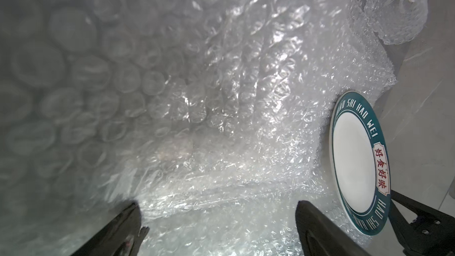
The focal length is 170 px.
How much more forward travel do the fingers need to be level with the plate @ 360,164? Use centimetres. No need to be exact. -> Roughly 14 cm.
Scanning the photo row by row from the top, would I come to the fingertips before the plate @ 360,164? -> No.
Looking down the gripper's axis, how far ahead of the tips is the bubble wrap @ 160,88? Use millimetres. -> 15 mm forward.
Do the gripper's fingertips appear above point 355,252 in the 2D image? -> Yes.
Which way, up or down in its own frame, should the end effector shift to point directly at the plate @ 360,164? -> The gripper should go down.
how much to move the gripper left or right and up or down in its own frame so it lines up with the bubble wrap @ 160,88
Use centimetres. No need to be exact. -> Shift 3 cm left and 6 cm up.
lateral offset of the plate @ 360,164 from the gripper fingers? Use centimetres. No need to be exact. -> 22 cm right, approximately.
